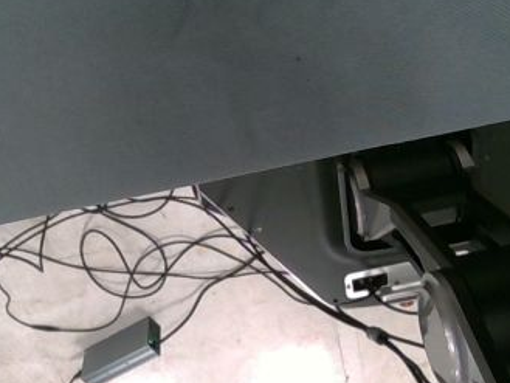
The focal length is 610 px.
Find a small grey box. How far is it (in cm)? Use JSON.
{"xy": [120, 351], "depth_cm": 131.7}
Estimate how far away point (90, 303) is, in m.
1.301
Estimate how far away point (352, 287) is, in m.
0.922
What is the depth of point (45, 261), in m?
1.227
